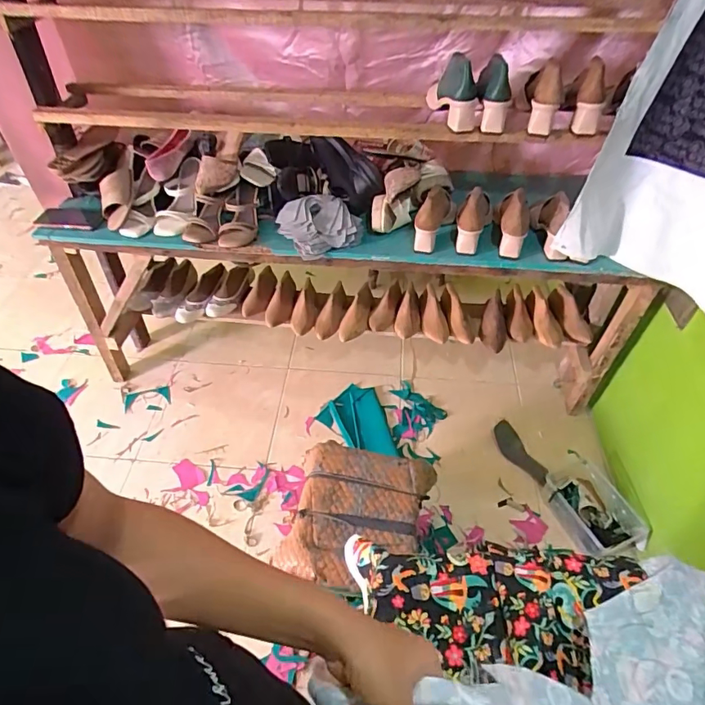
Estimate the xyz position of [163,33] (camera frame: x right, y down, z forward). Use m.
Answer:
(-0.516, -0.870, 1.302)

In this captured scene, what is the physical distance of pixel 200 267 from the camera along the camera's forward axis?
161.6 cm

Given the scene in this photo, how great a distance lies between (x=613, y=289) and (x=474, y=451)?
64.2 cm

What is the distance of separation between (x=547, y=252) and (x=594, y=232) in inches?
4.12

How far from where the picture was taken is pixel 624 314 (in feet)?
4.128

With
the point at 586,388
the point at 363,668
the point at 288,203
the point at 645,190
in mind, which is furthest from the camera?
the point at 586,388

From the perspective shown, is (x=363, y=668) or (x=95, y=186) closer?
(x=363, y=668)

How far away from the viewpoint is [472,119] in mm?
1021

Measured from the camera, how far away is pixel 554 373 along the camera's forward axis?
173.4 cm

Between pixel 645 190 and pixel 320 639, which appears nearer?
pixel 320 639

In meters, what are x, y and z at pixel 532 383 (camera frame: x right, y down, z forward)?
(0.654, 0.111, 1.733)

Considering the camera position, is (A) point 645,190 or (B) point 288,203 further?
(B) point 288,203

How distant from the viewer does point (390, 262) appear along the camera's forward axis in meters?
1.167

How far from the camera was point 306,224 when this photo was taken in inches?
45.07

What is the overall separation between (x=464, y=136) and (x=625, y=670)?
1.004 meters

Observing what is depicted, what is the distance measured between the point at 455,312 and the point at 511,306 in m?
0.226

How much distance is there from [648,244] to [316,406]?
1.056 meters

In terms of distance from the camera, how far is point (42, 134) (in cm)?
122.0

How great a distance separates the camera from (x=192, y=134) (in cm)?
127.0

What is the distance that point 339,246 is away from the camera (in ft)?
3.824

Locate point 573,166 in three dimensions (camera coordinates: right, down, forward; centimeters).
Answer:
(63.8, -53.6, 137.8)

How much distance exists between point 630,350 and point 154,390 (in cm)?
151.3

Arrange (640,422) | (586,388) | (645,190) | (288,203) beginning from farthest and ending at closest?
(586,388) > (640,422) > (288,203) > (645,190)
